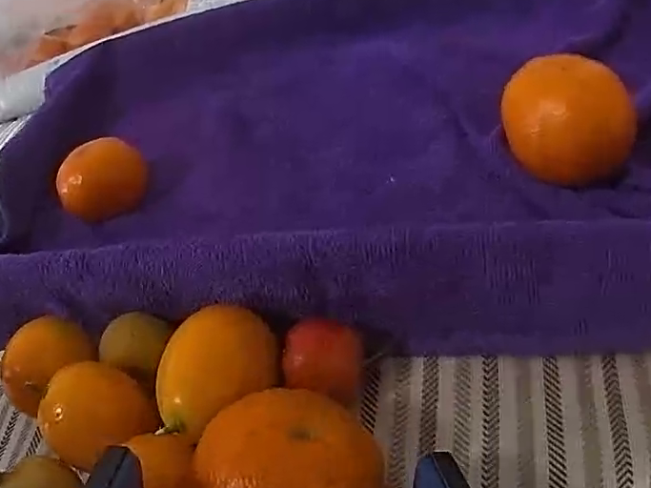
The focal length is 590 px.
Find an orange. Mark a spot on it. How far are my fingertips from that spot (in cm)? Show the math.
Where the fingertips would meet: at (282, 474), depth ≈ 12.9 cm
Orange: at (291, 474), depth ≈ 11.2 cm
Forward = object depth - fingertip depth = 11.2 - 12.9 = -1.7 cm
Right of the fingertips ≈ 0.2 cm
Down from the fingertips ≈ -0.5 cm
Straight-line distance = √(forward² + right² + down²) = √((-1.7)² + 0.2² + (-0.5)²) = 1.8 cm
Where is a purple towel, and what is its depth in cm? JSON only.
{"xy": [333, 169], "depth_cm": 21.7}
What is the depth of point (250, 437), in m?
0.119
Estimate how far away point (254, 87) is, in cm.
28.5
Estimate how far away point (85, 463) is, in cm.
14.7
